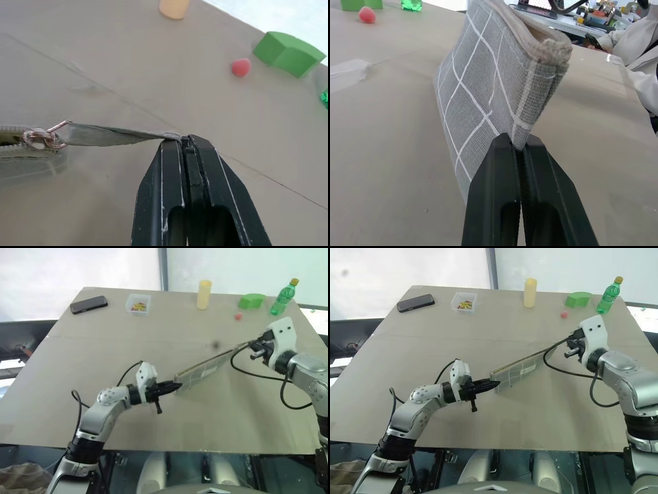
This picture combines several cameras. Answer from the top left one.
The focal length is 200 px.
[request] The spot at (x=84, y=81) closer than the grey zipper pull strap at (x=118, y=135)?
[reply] No
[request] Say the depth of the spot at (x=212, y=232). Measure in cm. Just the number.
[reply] 6.0
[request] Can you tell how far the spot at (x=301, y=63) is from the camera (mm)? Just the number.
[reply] 408
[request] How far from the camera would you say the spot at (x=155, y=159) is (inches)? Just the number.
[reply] 3.0
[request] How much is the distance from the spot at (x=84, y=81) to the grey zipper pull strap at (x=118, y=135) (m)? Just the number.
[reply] 0.190
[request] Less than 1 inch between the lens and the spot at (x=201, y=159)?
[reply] No
